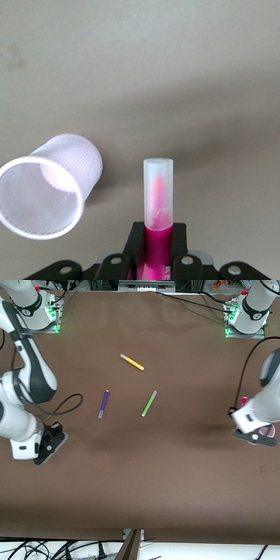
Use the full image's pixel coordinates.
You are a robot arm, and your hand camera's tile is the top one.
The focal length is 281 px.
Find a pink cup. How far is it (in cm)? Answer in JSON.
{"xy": [43, 188], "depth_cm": 35.5}
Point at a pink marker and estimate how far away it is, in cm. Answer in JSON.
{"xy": [158, 195], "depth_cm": 14.2}
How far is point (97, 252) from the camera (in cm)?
40.7
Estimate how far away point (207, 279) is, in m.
0.112
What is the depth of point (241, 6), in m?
0.317
